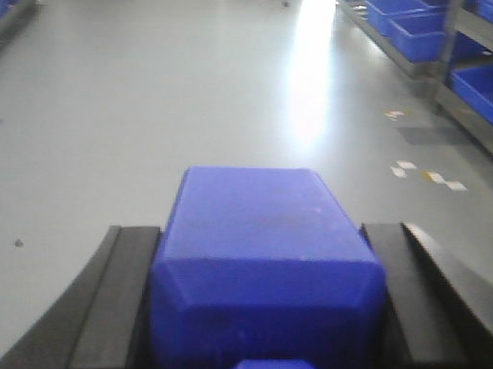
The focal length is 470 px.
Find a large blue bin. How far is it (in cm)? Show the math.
Position in the image: (264, 272)
Endpoints: (151, 269), (383, 269)
Size in pixels = 383 - 151 = 232 px
True size ≈ 4.1 cm
Depth = focal length · true size / size in pixels = 470 · 4.1 / 232 = 8.3 cm
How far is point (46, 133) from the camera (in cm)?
210.9
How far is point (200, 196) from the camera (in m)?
0.107
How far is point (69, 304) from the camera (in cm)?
8.2
